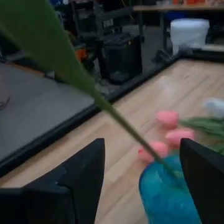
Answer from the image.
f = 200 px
> With 8 cm more along my pointing direction, would I still be short of the vase located at (165, 186)? Yes or no?
no
> What's the lateral misalignment of the vase located at (165, 186) relative to the jaws?
2.4 cm right
> In the tool frame, what's the up-or-down component of the offset to the vase located at (165, 186) from the tool axis?
6.3 cm down
